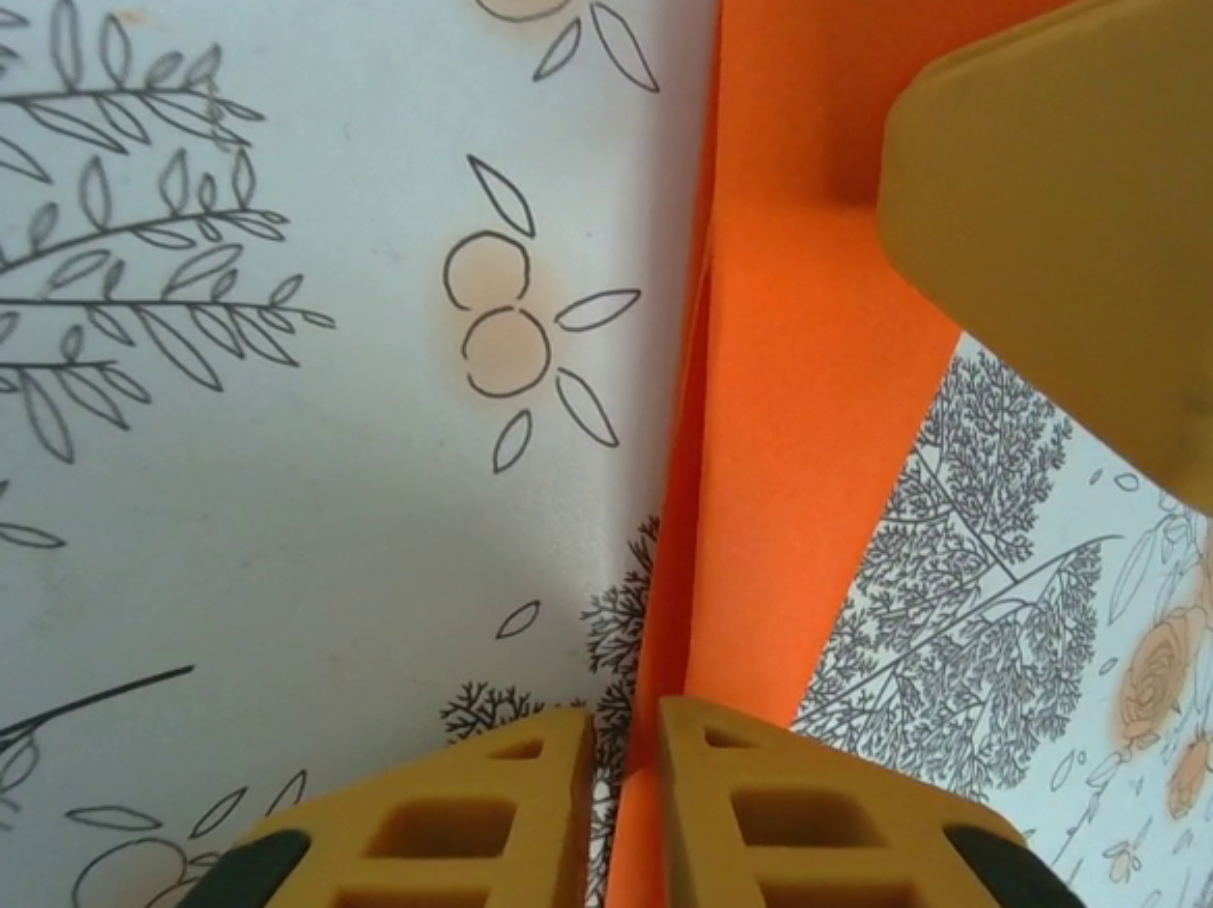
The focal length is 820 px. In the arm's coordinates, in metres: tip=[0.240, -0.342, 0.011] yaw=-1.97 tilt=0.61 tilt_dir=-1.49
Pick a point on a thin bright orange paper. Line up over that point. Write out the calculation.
Thin bright orange paper: at (815, 355)
Spot straight below the gripper: (617, 736)
Gap right in the picture ≈ 0.025 m
Gap up in the picture ≈ 0.043 m
Picture right, in the arm's axes = (cos(yaw), sin(yaw)) = (cos(-1.97), sin(-1.97)) = (-0.389, -0.921)
Picture up, in the arm's axes = (-sin(yaw), cos(yaw)) = (0.921, -0.389)
Move = gap right × picture right + gap up × picture up = 0.025 × (-0.389, -0.921) + 0.043 × (0.921, -0.389) = (0.030, -0.040) m
New position = tip + move = (0.240, -0.342) + (0.030, -0.040) = (0.270, -0.382) m
Length of the move = √(0.030² + (-0.040)²) = 0.050 m
Lined up before moving (within 0.02 m)? 0.050 ≥ 0.02, so no
